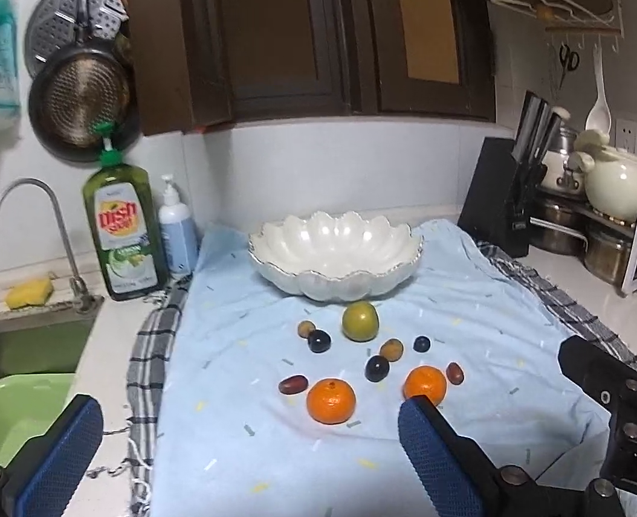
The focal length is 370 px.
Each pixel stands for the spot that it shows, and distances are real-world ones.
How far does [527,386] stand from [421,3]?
816 millimetres

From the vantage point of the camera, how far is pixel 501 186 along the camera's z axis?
657 mm

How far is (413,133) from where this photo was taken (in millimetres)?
741

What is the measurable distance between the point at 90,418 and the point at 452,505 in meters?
0.104

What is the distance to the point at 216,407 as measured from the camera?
13.48 inches

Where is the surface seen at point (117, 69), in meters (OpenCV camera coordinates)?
(-0.308, -0.320, 0.485)

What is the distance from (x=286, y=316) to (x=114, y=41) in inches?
21.05

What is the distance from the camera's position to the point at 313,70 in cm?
77.7

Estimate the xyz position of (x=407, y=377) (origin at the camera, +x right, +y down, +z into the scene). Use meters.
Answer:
(0.094, 0.118, 0.357)

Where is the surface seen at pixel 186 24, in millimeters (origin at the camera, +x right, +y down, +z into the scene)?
(-126, -255, 322)

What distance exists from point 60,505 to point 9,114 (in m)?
0.695

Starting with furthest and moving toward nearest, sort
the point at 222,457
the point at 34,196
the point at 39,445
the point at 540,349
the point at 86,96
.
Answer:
the point at 34,196
the point at 86,96
the point at 540,349
the point at 222,457
the point at 39,445

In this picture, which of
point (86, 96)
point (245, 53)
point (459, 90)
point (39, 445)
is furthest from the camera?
point (459, 90)

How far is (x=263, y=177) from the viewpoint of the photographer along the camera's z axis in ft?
2.241

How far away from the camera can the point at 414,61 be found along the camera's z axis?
0.757m

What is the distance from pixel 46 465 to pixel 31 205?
2.298ft

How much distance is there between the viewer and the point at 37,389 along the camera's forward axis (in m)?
0.516

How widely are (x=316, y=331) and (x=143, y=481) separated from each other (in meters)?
0.261

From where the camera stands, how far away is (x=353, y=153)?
0.719 meters

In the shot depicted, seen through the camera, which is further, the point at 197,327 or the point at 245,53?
the point at 245,53

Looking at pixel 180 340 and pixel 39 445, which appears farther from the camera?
pixel 180 340

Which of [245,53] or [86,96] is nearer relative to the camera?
[86,96]

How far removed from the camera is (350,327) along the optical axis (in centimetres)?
44.5
